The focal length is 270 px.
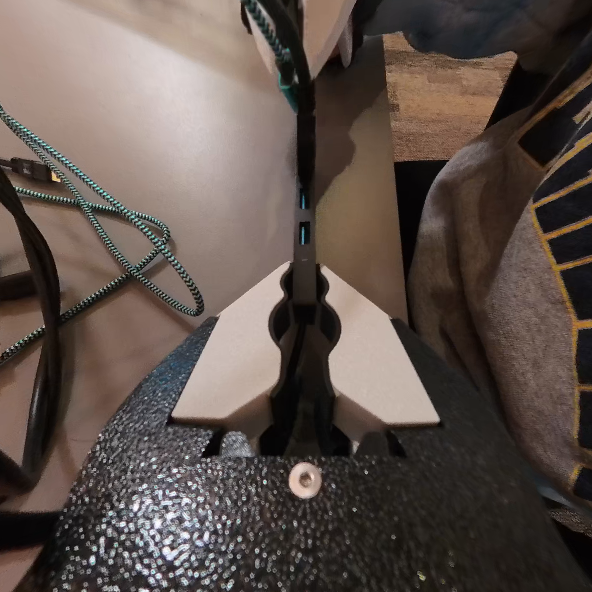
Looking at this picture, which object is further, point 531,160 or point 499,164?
point 499,164

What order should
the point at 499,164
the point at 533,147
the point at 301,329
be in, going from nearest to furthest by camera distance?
1. the point at 301,329
2. the point at 533,147
3. the point at 499,164

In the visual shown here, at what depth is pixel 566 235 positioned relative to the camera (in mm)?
172

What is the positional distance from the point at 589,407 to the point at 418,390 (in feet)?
0.586

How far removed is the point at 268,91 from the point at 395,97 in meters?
1.325

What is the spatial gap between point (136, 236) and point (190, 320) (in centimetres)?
6.3

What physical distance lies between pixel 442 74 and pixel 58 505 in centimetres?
179.1

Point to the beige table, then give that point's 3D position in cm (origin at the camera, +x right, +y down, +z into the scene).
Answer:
[155,112], at (-10.0, -13.1, 19.3)

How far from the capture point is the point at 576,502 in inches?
7.07

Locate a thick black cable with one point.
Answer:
(44,285)

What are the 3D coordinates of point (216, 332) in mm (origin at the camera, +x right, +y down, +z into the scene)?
(-26, 12, 90)

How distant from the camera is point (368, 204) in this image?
171 mm

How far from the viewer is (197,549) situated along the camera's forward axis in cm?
4.3

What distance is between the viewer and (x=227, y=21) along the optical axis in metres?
0.226

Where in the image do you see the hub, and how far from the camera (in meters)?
(304, 237), 0.133 meters

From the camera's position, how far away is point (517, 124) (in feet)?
0.849

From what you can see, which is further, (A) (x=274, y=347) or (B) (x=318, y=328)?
(B) (x=318, y=328)

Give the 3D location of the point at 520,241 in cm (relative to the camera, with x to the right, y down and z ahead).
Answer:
(16.8, -4.1, 19.8)

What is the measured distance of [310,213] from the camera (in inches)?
5.28

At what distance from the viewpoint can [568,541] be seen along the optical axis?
28.4cm
